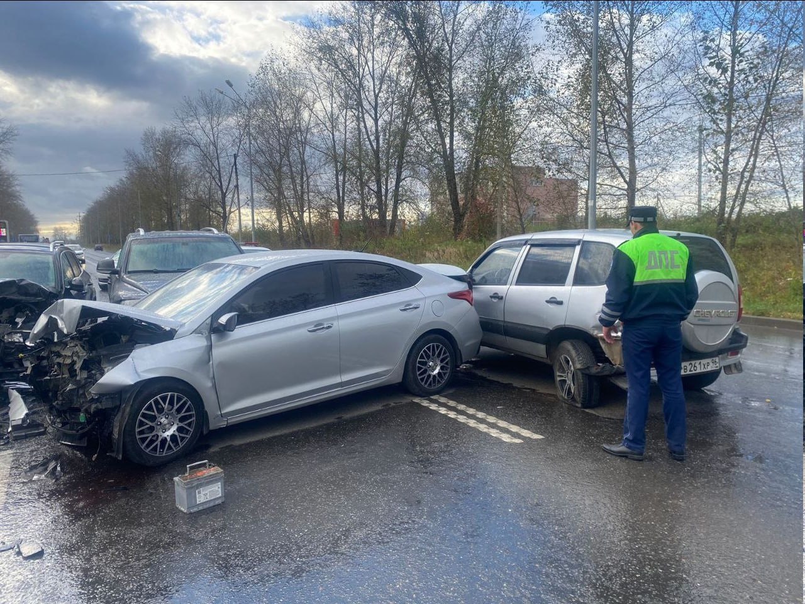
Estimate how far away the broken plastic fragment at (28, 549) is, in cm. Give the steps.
Edge pixels: (16, 549), (43, 552)
Real span ≈ 17.0 cm
Span in pixels = √((43 − 16)² + (552 − 549)²) = 27 px
Focal length ≈ 610 px
Distance from the camera = focal length × real span / span in pixels = 610 × 17.0 / 27 = 384.1 cm
